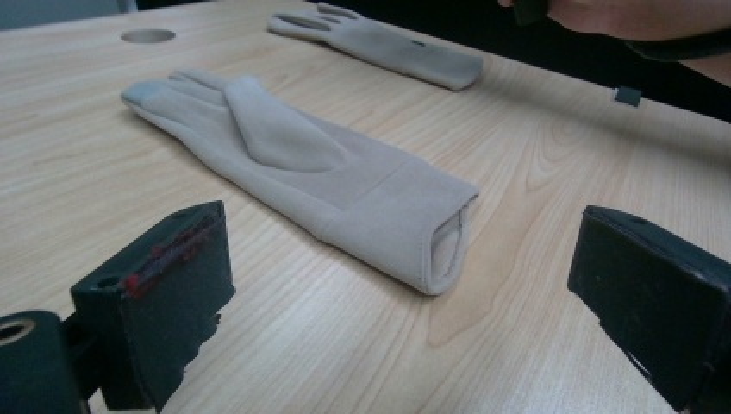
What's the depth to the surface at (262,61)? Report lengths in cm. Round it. Roughly 35 cm.
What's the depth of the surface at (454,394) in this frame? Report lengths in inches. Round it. Depth: 5 in.
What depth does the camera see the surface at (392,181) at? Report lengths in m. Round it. About 0.21 m.
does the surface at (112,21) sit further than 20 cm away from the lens Yep.
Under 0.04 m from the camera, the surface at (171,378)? Nope.
